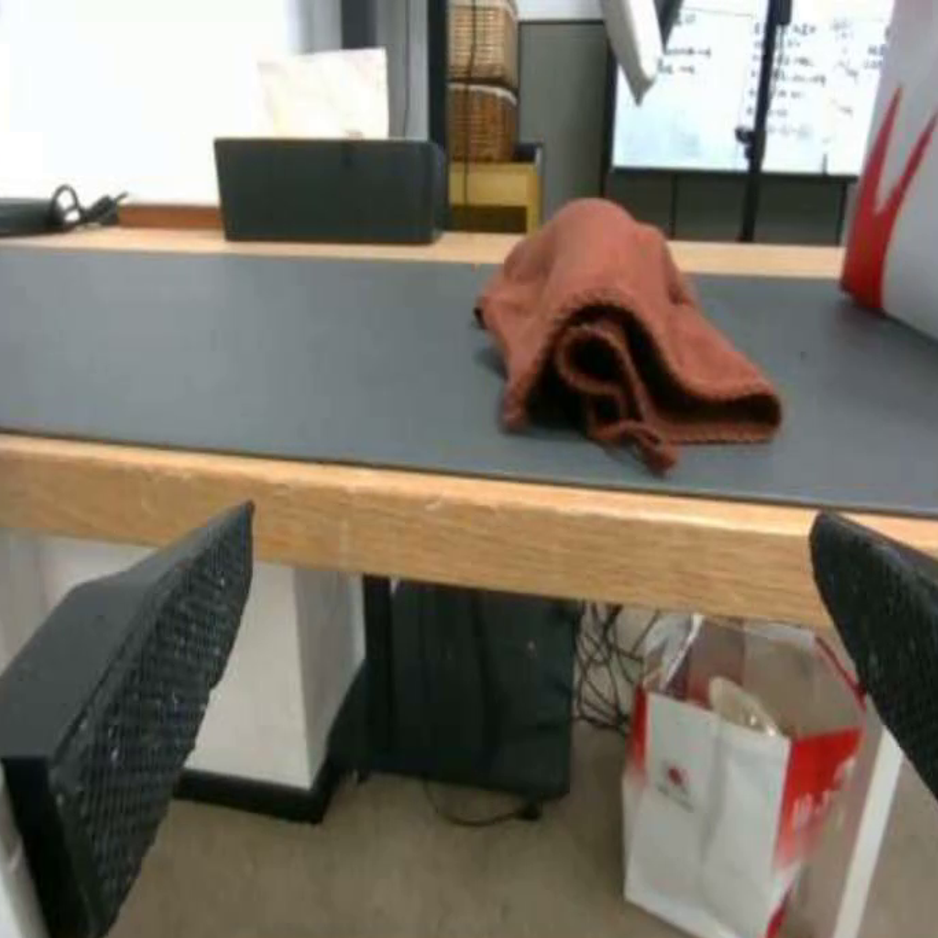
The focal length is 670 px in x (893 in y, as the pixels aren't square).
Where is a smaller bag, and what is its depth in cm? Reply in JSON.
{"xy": [794, 712], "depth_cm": 101.4}
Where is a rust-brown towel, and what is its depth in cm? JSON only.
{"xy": [592, 306], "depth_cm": 21.2}
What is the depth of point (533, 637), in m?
1.362
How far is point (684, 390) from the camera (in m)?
0.219
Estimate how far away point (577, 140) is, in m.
2.582
